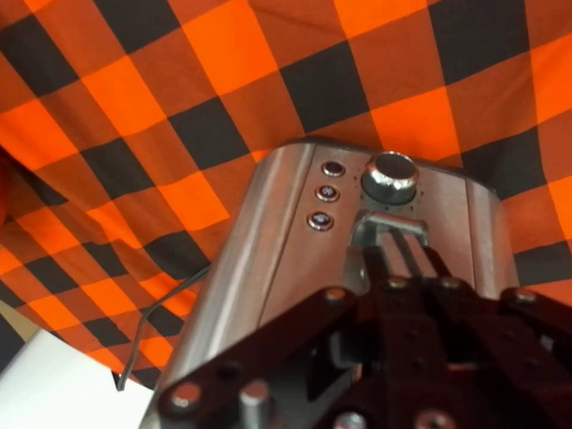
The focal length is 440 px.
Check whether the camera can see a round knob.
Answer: yes
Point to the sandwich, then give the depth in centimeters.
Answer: This image doesn't seem to have a sandwich in it.
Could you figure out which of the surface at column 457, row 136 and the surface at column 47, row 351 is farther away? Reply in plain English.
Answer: Farther: the surface at column 47, row 351
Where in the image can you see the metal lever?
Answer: column 395, row 222
